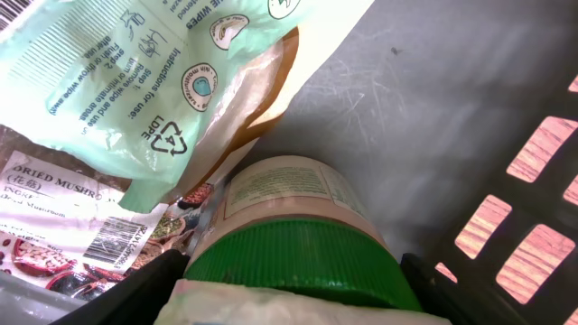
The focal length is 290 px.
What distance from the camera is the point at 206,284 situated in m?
0.062

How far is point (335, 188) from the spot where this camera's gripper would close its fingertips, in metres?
0.031

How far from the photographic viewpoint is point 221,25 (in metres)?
0.080

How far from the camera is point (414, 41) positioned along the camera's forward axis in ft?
0.388

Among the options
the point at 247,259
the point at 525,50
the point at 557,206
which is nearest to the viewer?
the point at 247,259

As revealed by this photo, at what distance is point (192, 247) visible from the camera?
0.480ft

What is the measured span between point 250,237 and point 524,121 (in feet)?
0.401

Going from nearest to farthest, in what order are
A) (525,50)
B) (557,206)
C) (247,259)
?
1. (247,259)
2. (557,206)
3. (525,50)

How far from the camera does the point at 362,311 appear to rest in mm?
60

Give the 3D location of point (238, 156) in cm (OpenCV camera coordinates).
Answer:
(-2.2, -0.3, 12.5)

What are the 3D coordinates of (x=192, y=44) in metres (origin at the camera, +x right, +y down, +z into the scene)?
(-0.026, -0.032, 0.078)

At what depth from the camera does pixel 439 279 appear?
74 mm

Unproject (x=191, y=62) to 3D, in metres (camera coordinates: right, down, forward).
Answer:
(-0.026, -0.027, 0.078)

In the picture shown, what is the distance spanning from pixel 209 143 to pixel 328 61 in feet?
0.188

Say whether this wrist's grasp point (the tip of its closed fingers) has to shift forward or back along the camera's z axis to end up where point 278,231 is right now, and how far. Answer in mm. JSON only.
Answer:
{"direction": "back", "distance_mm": 23}

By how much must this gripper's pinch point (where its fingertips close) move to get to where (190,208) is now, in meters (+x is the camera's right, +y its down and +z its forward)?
(-0.040, -0.015, 0.025)

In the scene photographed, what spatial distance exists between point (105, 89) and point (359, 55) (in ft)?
0.299

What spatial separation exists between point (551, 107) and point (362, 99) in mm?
71

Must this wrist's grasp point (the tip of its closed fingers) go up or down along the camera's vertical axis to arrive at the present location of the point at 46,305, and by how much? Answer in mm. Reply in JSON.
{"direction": "down", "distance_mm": 41}

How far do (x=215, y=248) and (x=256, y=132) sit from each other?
6.0 centimetres

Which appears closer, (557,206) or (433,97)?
(557,206)

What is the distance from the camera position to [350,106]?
125mm

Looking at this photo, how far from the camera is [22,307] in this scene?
0.496ft

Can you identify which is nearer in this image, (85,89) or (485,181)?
(85,89)

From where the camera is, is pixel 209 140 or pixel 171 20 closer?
pixel 171 20

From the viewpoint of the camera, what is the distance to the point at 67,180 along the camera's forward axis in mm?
94
